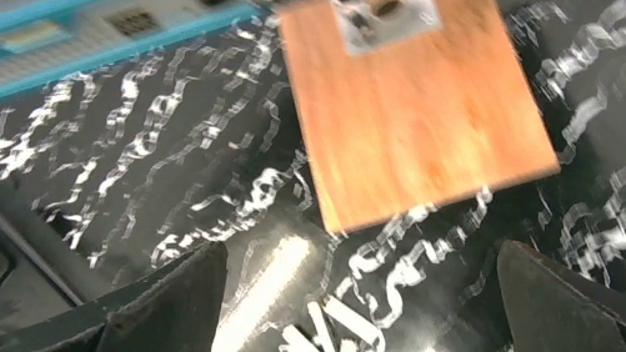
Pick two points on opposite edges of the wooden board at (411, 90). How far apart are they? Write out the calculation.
Actual span ≈ 22.2 cm
Endpoints: (301, 123), (517, 59)
Span in pixels = √((517 − 301)² + (123 − 59)²) = 225 px
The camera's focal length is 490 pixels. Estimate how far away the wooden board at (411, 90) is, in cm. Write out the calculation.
Distance = focal length × actual span / span in pixels = 490 × 22.2 / 225 = 48.3 cm
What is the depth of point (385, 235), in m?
0.469
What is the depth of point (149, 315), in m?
0.096
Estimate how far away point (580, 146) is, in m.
0.454
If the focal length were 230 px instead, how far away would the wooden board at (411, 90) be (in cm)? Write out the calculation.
Distance = focal length × actual span / span in pixels = 230 × 22.2 / 225 = 22.7 cm
